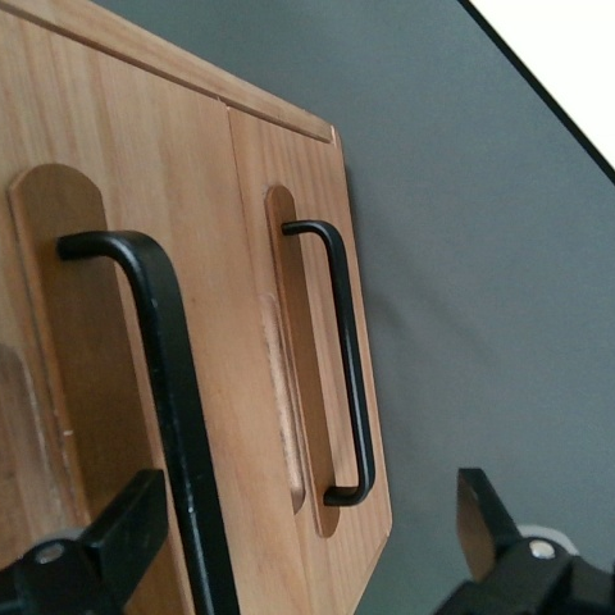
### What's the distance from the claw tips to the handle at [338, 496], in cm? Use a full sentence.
The straight-line distance between the gripper tips and the handle at [338, 496] is 15.0 cm.

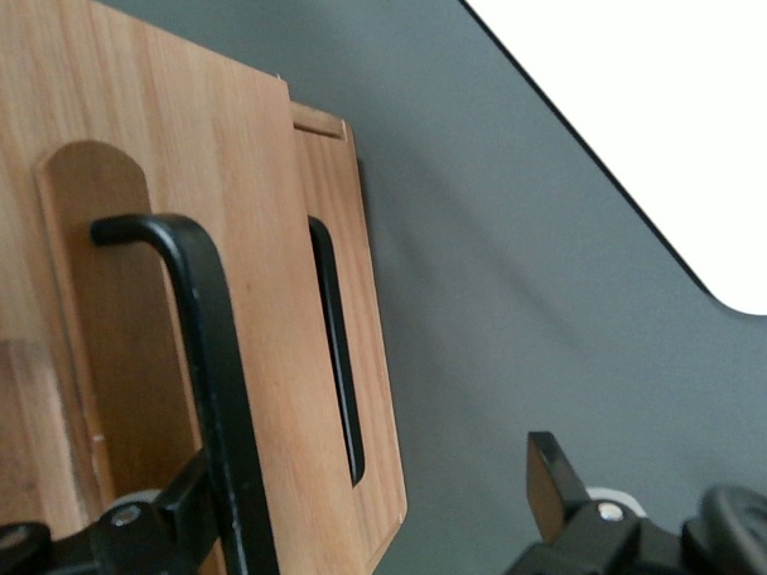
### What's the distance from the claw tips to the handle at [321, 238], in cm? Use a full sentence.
The straight-line distance between the gripper tips and the handle at [321, 238] is 15.1 cm.

